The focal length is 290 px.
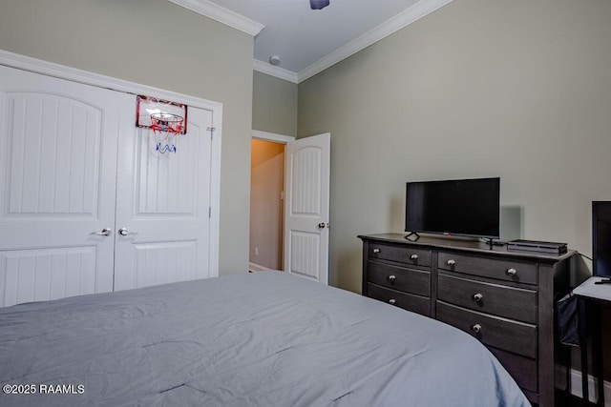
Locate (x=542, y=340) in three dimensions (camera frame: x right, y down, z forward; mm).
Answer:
(1279, 741, 1576)

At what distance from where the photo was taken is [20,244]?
201 cm

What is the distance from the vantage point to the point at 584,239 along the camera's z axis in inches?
74.4

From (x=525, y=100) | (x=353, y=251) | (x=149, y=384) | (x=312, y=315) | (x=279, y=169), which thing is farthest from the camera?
(x=279, y=169)

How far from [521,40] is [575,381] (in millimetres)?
2391

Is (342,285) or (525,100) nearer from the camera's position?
(525,100)

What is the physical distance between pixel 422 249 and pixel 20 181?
2.86 m

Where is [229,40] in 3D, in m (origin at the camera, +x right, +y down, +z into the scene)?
(-0.78, -1.67, 3.00)

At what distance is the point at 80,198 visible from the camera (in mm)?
2207

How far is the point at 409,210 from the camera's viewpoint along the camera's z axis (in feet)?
8.55

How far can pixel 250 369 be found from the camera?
789 mm

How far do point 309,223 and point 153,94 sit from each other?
2.19 metres

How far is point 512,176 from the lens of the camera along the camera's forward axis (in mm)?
2213

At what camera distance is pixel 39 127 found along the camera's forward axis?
81.3 inches

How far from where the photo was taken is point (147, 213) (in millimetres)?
2520

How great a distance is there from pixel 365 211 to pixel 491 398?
8.16ft

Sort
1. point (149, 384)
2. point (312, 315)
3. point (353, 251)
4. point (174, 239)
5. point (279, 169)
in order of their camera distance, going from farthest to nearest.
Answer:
point (279, 169) > point (353, 251) > point (174, 239) > point (312, 315) > point (149, 384)

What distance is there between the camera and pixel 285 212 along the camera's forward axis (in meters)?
4.14

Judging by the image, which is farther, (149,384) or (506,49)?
(506,49)

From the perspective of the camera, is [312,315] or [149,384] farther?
[312,315]

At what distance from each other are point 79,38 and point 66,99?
489 mm

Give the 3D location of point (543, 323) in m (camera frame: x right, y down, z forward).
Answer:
(1.29, 0.65, 1.58)

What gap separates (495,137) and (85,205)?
10.6 feet
